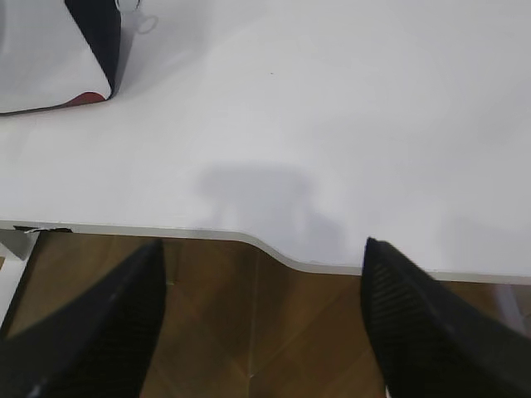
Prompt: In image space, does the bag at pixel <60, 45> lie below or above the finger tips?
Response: Above

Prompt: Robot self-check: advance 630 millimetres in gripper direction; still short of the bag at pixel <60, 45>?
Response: Nope

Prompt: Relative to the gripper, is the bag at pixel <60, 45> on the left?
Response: Yep

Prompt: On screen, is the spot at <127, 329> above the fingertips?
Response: Nope

